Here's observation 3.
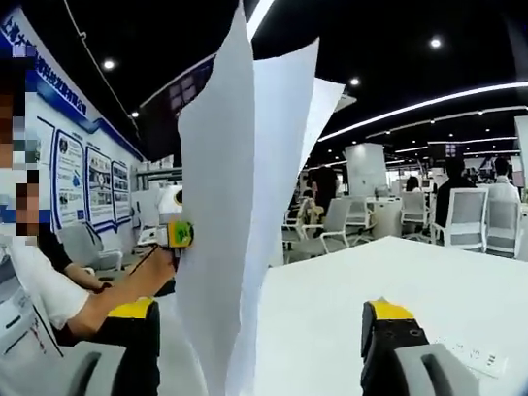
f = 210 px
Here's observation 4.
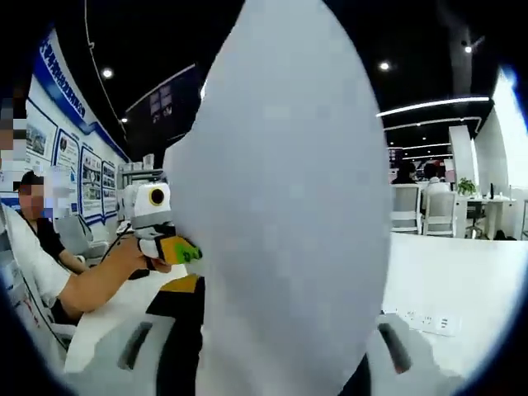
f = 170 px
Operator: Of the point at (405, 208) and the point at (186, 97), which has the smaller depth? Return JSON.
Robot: {"answer": "point at (186, 97)"}
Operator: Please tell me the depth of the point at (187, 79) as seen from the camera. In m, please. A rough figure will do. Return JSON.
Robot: {"answer_m": 0.6}
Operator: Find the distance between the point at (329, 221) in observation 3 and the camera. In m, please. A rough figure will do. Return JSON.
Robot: {"answer_m": 2.3}
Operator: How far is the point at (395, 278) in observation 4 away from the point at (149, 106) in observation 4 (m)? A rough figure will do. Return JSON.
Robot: {"answer_m": 1.2}
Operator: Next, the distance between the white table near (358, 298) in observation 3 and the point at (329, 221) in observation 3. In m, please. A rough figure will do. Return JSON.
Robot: {"answer_m": 1.9}
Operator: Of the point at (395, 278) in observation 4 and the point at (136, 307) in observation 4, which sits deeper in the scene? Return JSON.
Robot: {"answer": "point at (395, 278) in observation 4"}
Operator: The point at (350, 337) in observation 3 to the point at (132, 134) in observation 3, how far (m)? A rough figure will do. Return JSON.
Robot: {"answer_m": 5.4}
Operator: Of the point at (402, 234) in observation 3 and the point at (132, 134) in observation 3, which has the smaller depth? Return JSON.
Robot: {"answer": "point at (402, 234) in observation 3"}
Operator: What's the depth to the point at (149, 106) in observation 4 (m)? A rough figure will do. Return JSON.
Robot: {"answer_m": 0.7}
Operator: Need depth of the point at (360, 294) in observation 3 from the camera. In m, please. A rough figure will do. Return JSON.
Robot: {"answer_m": 0.4}
